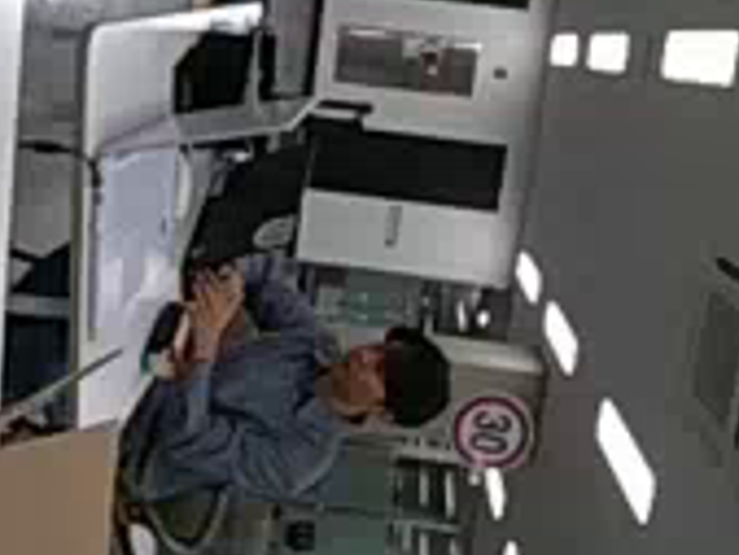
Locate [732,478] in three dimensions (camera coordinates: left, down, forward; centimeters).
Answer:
(-141.4, 78.3, 380.4)

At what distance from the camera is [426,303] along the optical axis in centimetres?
808.4

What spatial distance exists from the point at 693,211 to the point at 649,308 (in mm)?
636

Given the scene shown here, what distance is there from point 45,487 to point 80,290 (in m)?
0.784

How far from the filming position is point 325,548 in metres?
8.396

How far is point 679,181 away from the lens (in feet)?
15.883

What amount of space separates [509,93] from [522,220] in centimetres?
107.6

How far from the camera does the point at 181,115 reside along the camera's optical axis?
1408 millimetres

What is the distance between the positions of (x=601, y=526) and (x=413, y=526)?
3.329 metres

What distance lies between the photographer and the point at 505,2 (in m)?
7.840

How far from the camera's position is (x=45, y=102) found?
281.2cm

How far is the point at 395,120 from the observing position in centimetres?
791.7

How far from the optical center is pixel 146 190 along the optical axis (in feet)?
4.385

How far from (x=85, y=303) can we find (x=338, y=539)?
7590 millimetres

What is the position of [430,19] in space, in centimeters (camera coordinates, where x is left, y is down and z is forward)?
(-50.5, -216.7, 783.4)

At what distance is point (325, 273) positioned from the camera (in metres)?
8.037

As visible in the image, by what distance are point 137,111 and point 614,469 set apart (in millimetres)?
4320

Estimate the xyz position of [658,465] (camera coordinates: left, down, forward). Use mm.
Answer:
(-1357, 884, 4587)
